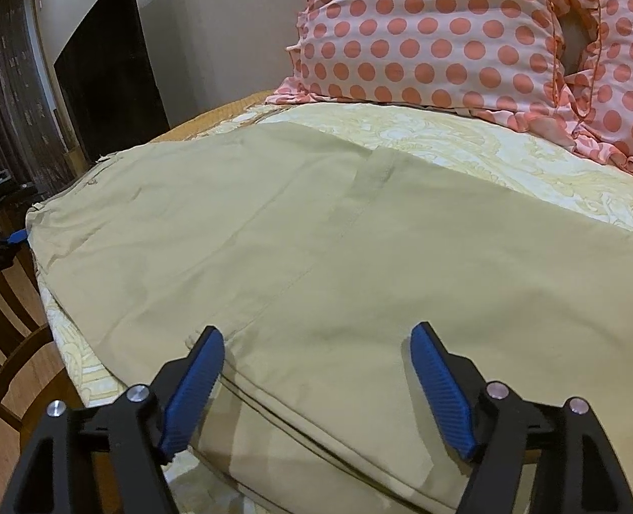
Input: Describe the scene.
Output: A piece of beige-khaki fabric, possibly clothing, is spread over a bed with a pale yellow patterned sheet. Pink polka-dot pillows sit at the back, and a dark flat panel stands by a grey wall. Two black gripper fingers with blue pads reach in from the bottom, and part of a wooden chair shows at the left.
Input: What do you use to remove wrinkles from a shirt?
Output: An iron or a steamer.
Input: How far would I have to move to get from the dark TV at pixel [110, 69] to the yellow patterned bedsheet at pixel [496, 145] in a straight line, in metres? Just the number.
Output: 1.003
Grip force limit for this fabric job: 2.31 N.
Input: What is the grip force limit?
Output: The grip force limit is 2.31 N.
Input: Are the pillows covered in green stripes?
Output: No, pink with polka dots.
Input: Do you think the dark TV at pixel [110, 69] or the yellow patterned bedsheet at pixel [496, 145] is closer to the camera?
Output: yellow patterned bedsheet
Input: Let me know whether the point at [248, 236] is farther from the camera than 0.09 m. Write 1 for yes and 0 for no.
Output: 1
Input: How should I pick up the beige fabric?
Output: Pinch it gently by an edge and lift slowly so it doesn't bunch up or drag the sheet.
